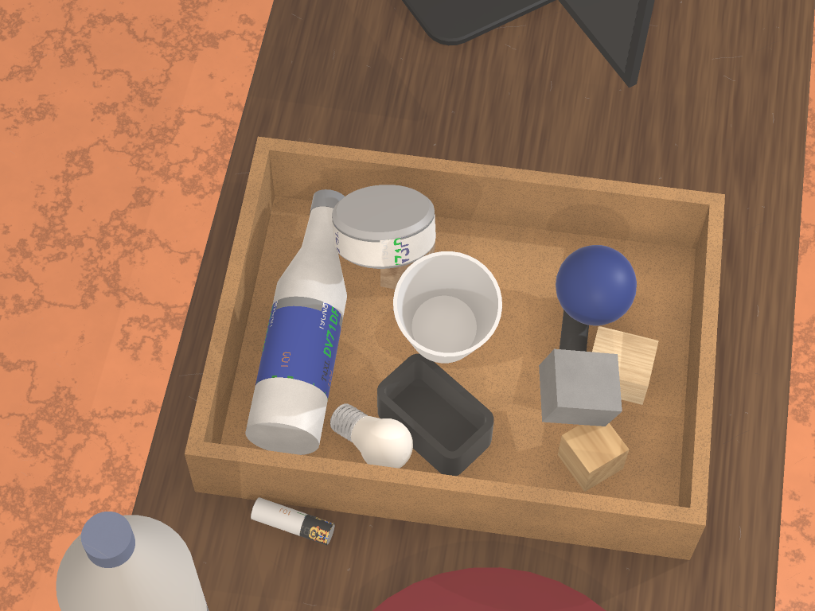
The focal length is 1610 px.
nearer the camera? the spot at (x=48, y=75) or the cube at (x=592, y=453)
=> Looking at the spot at (x=48, y=75) and the cube at (x=592, y=453), what sits nearer the lens is the cube at (x=592, y=453).
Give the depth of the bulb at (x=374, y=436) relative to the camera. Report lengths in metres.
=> Relative to the camera, the bulb at (x=374, y=436) sits at a depth of 1.27 meters.
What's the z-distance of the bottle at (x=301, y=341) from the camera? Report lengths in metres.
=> The estimated depth of the bottle at (x=301, y=341) from the camera is 1.30 meters.
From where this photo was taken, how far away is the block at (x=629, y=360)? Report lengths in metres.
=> The camera's distance to the block at (x=629, y=360) comes out to 1.32 meters.
